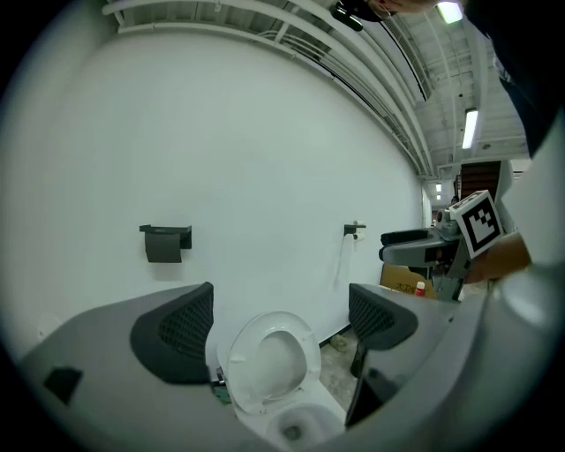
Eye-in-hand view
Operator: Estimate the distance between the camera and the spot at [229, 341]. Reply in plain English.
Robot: In this image, the depth of the spot at [229, 341] is roughly 555 mm.
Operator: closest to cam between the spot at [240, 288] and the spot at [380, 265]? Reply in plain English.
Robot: Between the spot at [240, 288] and the spot at [380, 265], the lens is nearest to the spot at [240, 288].
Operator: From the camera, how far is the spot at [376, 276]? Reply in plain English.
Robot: The camera sees the spot at [376, 276] at a depth of 1295 mm.
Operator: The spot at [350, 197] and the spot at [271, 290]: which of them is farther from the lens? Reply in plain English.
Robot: Of the spot at [350, 197] and the spot at [271, 290], the one sitting further away is the spot at [350, 197].
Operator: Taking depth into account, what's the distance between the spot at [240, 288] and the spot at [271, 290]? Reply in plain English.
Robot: The segment joining the spot at [240, 288] and the spot at [271, 290] has a length of 170 mm.
